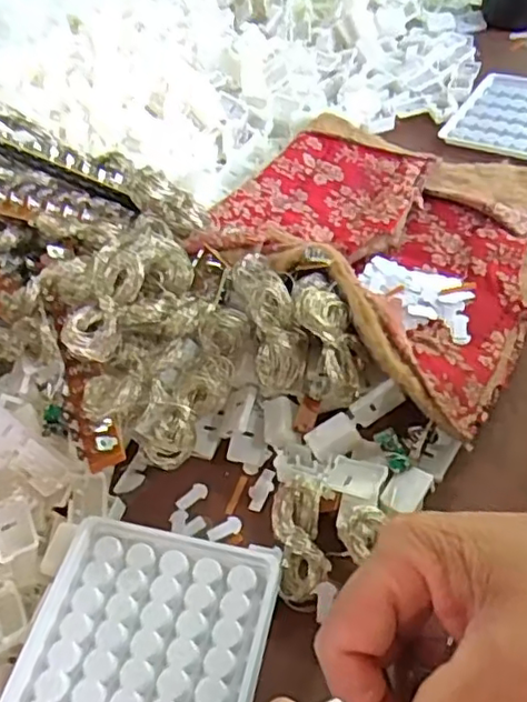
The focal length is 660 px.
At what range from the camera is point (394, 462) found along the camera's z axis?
31.3cm

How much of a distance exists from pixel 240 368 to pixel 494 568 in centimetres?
18.7

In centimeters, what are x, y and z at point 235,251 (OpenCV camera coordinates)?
(-1.5, -5.4, 36.1)

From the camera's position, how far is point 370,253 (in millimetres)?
419

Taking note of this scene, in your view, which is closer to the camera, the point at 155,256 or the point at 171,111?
the point at 155,256

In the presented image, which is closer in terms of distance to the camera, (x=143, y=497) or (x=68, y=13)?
(x=143, y=497)

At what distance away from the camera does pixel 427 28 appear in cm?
58.6

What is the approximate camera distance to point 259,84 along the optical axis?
21.19 inches

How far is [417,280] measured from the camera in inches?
15.58

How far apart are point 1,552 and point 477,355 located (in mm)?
256

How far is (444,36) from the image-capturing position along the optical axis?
575mm

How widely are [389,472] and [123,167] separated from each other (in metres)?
0.259

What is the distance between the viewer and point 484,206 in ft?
1.363

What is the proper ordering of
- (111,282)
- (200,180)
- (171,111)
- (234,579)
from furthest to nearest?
(171,111), (200,180), (111,282), (234,579)

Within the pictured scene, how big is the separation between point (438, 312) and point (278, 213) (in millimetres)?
135

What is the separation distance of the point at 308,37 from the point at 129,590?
493mm

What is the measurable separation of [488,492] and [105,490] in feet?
0.626

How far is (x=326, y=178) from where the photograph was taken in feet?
1.515

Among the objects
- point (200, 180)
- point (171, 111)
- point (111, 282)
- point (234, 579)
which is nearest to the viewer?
point (234, 579)

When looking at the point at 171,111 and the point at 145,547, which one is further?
the point at 171,111

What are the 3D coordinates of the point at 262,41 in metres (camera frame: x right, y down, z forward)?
(0.000, -0.279, 0.595)

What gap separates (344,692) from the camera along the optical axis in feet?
0.676

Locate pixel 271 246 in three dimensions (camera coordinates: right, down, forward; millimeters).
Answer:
(5, -60, 374)
